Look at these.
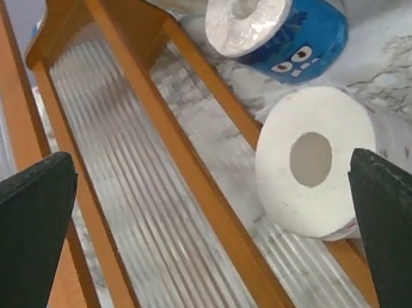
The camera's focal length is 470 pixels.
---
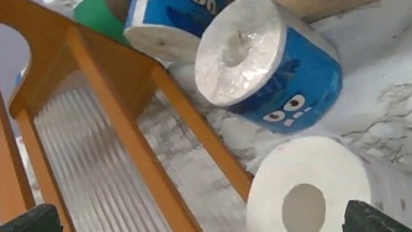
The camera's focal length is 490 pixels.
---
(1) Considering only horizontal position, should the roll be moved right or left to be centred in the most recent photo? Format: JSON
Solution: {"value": "left"}
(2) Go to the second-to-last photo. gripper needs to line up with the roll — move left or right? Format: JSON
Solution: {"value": "right"}
